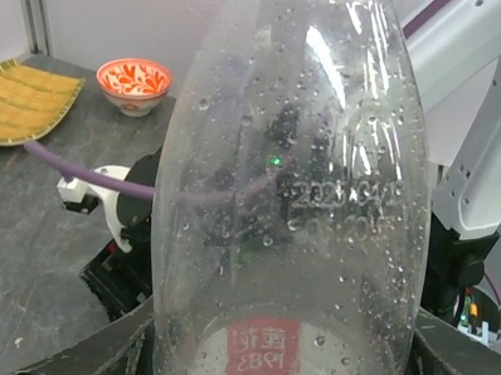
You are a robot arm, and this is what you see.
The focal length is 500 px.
Q1. from the fingertips, is the bottle at x=292, y=203 under 100 millimetres away
A1. yep

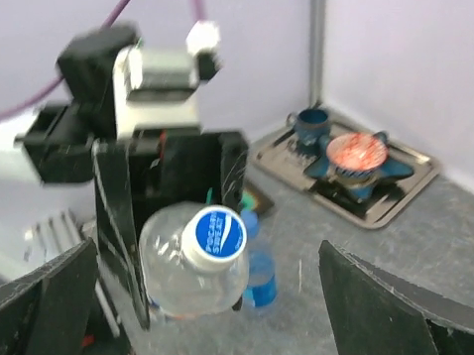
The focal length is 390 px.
Q2. from the fingertips, is the blue-white label under 80 millimetres away
A2. yep

